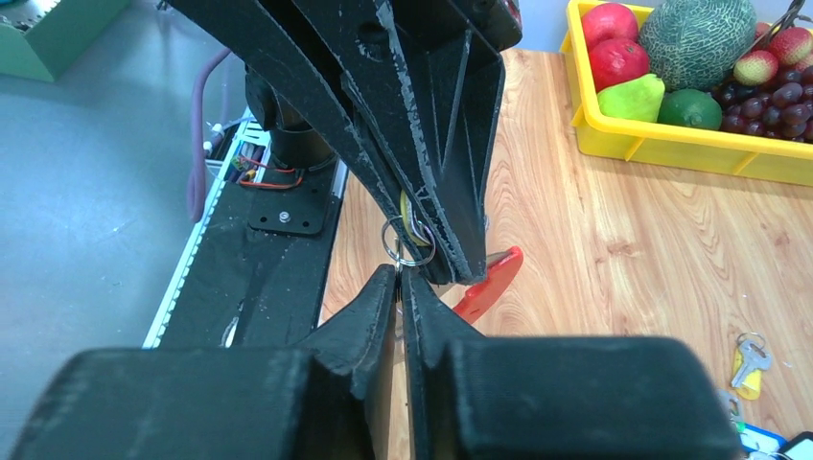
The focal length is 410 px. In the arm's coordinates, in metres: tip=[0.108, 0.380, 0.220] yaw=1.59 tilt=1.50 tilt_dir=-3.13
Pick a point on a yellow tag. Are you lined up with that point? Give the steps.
Yellow tag: at (749, 390)
Spot straight below the gripper: (370, 404)
Offset right in the image: about 0.314 m
Offset up in the image: about 0.017 m
Image right, in the arm's axes = (cos(yaw), sin(yaw)) = (cos(1.59), sin(1.59)) = (-0.019, 1.000)
Image up, in the arm's axes = (-sin(yaw), cos(yaw)) = (-1.000, -0.019)
Move = offset right * image right + offset up * image up = 0.314 * (-0.019, 1.000) + 0.017 * (-1.000, -0.019) = (-0.023, 0.314) m
Target = tip + move = (0.108, 0.380) + (-0.023, 0.314) = (0.085, 0.694) m
Length of the move = sqrt((-0.023)^2 + 0.314^2) = 0.315 m
Lined up (within 0.02 m)? 0.315 >= 0.02, so no
